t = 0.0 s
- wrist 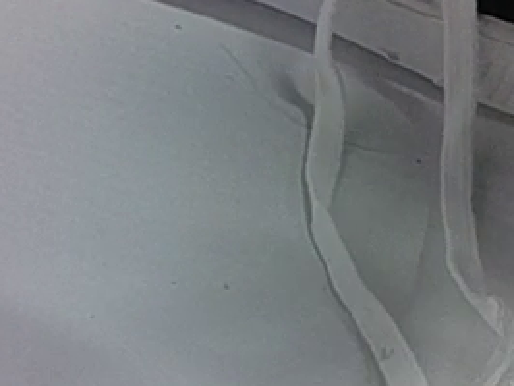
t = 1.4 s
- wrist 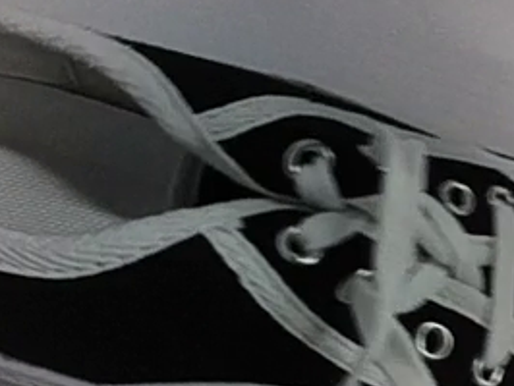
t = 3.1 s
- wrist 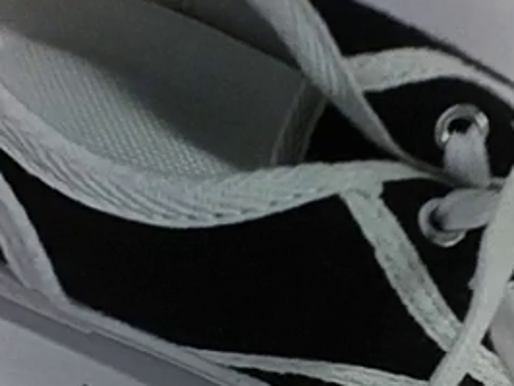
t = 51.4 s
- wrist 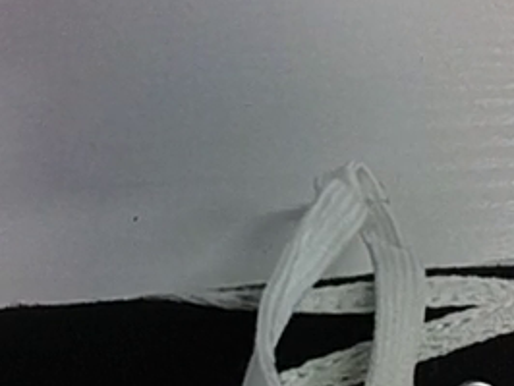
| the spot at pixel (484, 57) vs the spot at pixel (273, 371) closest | The spot at pixel (273, 371). |
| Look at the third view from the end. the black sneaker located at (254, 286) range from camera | 11.5 centimeters. |
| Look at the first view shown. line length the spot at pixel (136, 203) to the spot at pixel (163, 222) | 1.0 centimeters. |
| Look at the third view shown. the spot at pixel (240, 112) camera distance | 13.7 centimeters. |
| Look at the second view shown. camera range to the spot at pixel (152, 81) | 11.9 centimeters. |
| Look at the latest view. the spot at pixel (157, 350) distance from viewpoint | 10.4 centimeters. |
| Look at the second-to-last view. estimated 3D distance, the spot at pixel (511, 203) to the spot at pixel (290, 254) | 3.7 centimeters. |
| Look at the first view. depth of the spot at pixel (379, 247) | 17.8 centimeters. |
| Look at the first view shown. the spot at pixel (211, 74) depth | 20.0 centimeters. |
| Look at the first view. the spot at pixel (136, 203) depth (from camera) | 19.1 centimeters. |
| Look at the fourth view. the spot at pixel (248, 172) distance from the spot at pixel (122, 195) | 3.5 centimeters. |
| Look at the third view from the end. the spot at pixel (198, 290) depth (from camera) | 11.6 centimeters. |
